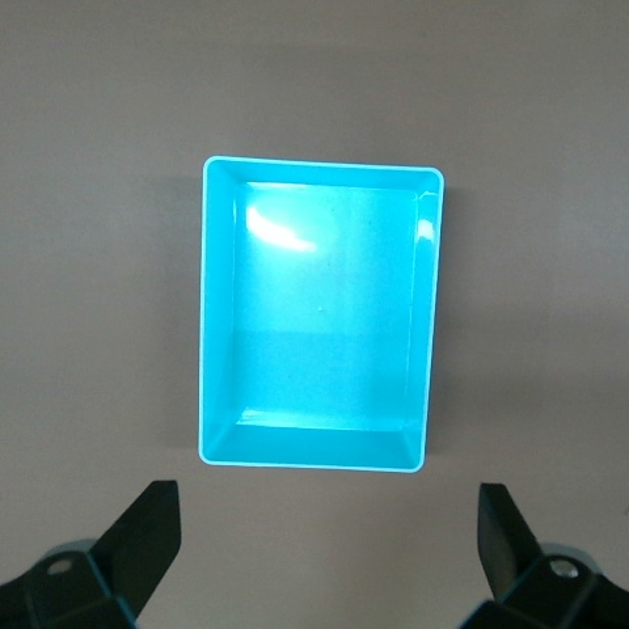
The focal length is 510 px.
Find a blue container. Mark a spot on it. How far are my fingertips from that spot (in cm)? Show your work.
Where the fingertips would meet: at (328, 512), depth: about 16.4 cm
Blue container: at (320, 252), depth: about 61.8 cm
Forward = object depth - fingertip depth = 61.8 - 16.4 = 45.4 cm
Right of the fingertips: about -3.8 cm
Down from the fingertips: about -14.5 cm
Straight-line distance = sqrt(forward^2 + right^2 + down^2) = sqrt(45.4^2 + (-3.8)^2 + (-14.5)^2) = 47.8 cm
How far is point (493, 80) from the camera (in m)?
0.599
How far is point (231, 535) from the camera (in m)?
0.660
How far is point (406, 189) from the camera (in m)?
0.607
